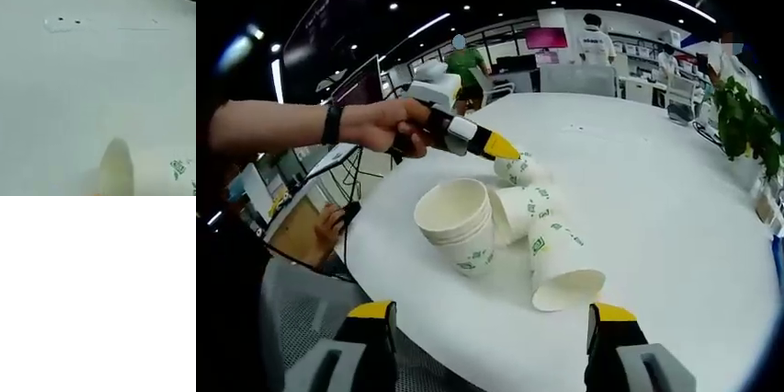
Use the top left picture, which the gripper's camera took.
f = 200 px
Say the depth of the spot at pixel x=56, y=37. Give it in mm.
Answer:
312 mm.
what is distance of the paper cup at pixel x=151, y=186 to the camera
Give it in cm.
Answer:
The paper cup at pixel x=151, y=186 sits about 11.2 cm away.
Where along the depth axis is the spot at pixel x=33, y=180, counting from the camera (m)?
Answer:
0.164 m.
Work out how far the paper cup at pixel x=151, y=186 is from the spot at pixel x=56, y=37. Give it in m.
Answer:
Approximately 0.269 m.
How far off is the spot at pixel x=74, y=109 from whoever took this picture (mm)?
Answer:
I'd estimate 226 mm.
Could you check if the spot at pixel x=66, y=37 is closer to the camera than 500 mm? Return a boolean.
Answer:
True
